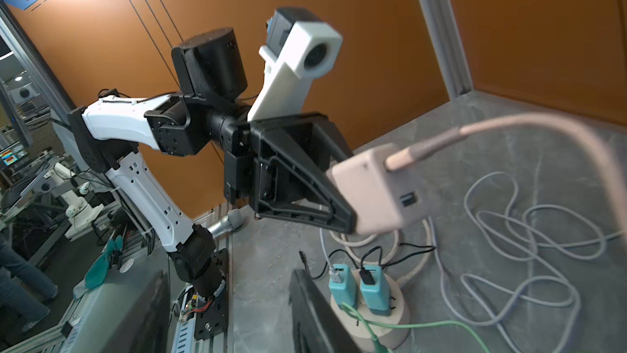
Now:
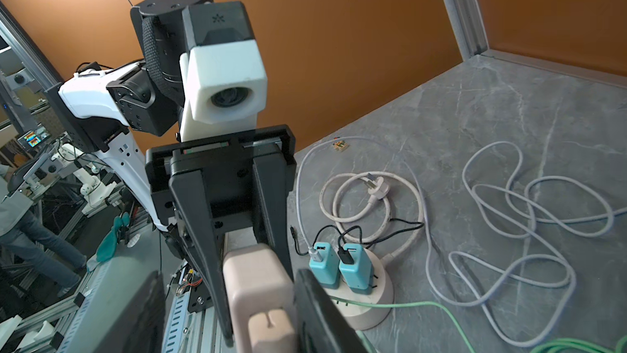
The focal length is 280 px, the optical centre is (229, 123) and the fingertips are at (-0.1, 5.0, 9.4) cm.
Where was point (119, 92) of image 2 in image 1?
[159, 121]
